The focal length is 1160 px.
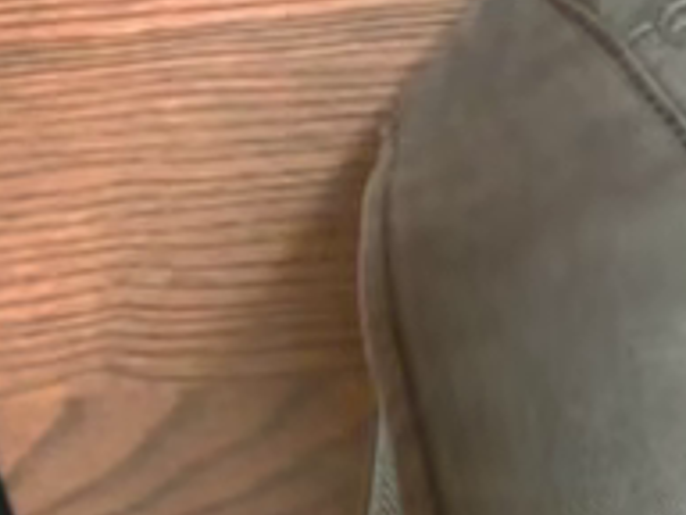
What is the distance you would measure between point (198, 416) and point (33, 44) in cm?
10.2

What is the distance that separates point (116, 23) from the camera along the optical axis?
30.7 centimetres

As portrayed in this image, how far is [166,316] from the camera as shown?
30.6 centimetres

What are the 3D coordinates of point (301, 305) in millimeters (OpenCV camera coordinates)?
(-9, 13, 301)

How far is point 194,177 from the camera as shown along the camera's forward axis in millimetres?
304

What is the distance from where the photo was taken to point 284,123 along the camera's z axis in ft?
0.987

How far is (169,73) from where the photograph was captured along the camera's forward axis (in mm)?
305

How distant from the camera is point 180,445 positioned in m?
0.305

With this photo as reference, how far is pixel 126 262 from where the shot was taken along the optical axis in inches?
12.09

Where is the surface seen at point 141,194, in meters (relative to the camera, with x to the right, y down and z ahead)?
(-0.049, -0.015, 0.306)

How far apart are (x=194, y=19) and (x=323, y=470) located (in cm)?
11.8

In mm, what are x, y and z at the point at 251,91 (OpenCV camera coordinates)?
(-21, -41, 302)

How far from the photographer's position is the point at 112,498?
30.8cm

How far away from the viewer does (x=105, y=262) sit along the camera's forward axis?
308 millimetres
